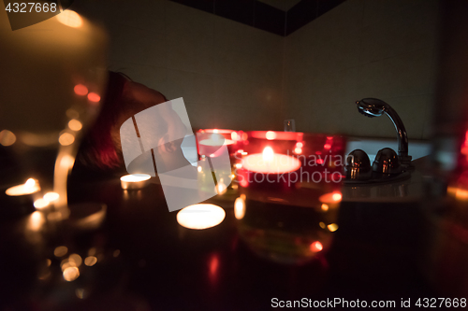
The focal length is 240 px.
> I'd like the real length of the lit candle seen at x=269, y=169, please.
about 1.6 inches
> Looking at the picture, what's the actual width of the red glass candle holder seen at x=289, y=193?
about 2.7 inches
> how far apart the red glass candle holder seen at x=289, y=193 and the lit candle seen at x=269, y=169
about 1.1 inches
